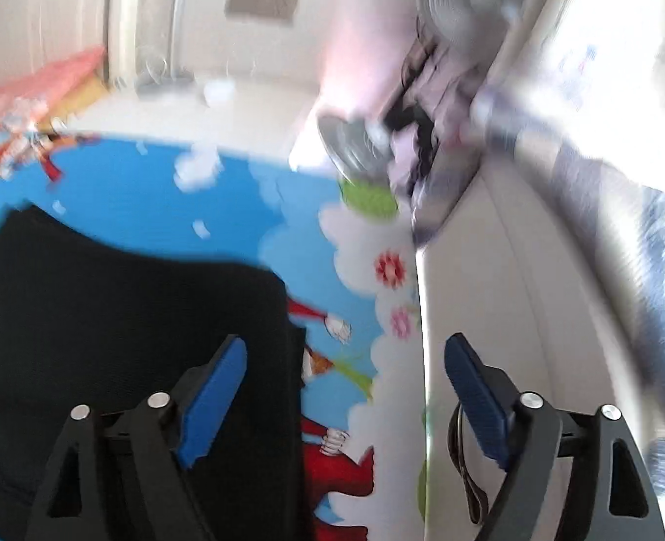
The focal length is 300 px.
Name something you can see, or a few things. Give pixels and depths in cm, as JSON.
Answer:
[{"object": "mat", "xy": [147, 195], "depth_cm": 29.3}, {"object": "pale floor", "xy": [515, 328], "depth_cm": 16.8}, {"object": "pants", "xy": [123, 328], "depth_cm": 17.5}]

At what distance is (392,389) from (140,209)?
1.018 ft

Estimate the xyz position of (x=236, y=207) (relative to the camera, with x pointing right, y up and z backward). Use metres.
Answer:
(-0.105, 0.067, -0.314)

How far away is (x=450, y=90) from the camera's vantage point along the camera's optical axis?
1.622 feet

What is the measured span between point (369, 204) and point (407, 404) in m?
0.242

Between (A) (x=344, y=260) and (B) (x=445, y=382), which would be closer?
(B) (x=445, y=382)

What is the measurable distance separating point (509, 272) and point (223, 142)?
44.4 centimetres

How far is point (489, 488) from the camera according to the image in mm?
136

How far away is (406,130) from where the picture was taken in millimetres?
448

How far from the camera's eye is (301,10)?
19.55 inches

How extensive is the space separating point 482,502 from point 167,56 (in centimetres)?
99.5

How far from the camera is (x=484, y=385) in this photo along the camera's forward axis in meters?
0.076

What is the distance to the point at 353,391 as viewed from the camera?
230 millimetres

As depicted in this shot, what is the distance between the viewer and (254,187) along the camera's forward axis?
0.340 meters

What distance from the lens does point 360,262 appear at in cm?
31.3

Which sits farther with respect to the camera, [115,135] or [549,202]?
[115,135]

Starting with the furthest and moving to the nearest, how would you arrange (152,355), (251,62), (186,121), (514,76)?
1. (251,62)
2. (186,121)
3. (514,76)
4. (152,355)

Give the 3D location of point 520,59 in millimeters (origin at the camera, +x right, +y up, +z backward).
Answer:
(230, 260, -251)
